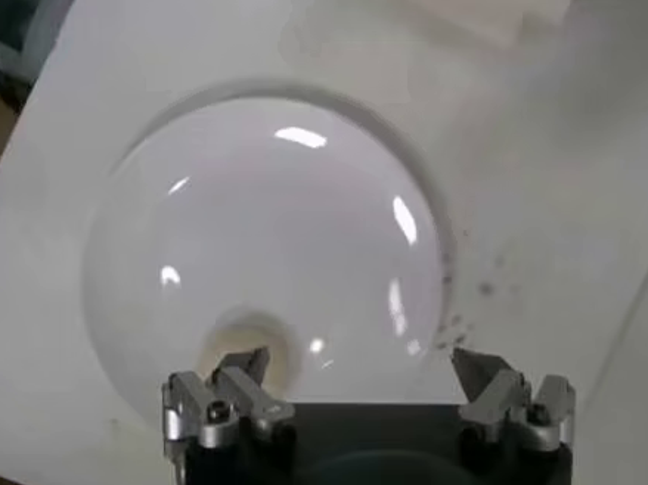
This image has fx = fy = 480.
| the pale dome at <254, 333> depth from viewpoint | 44.7 cm |
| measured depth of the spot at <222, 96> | 43.5 cm |
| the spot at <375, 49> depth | 44.1 cm |
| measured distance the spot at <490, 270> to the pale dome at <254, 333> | 23.3 cm |
